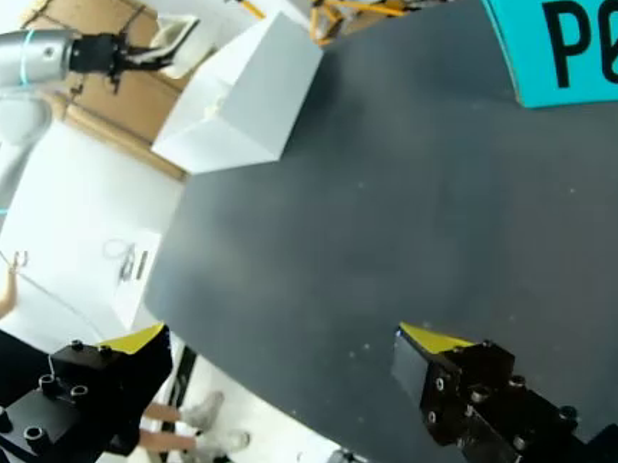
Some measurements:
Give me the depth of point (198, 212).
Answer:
~668 millimeters
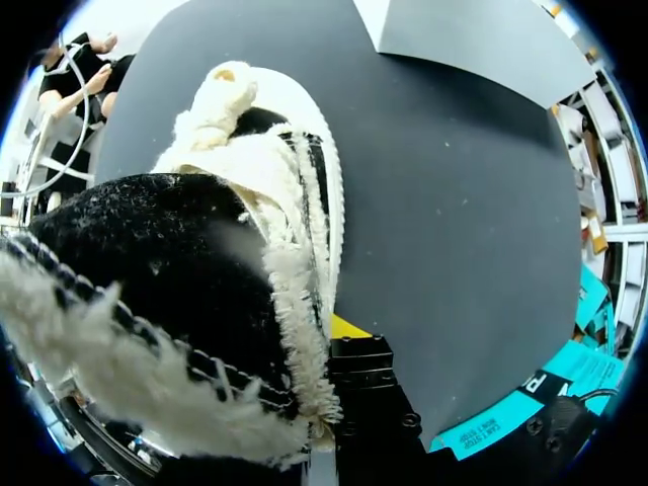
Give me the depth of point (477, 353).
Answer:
~136 millimeters
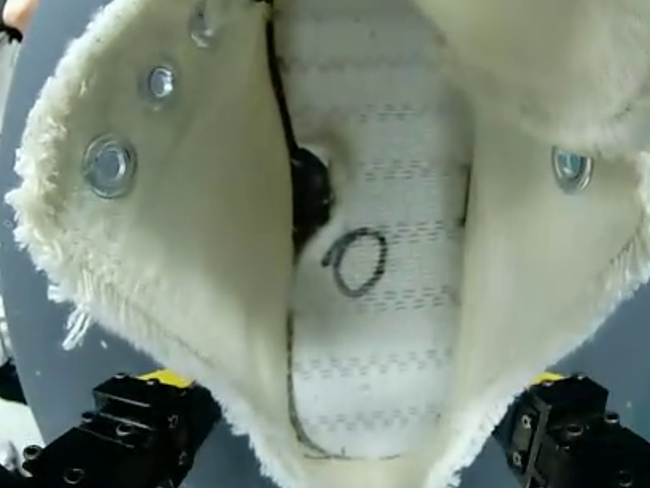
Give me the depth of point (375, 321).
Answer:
~121 millimeters
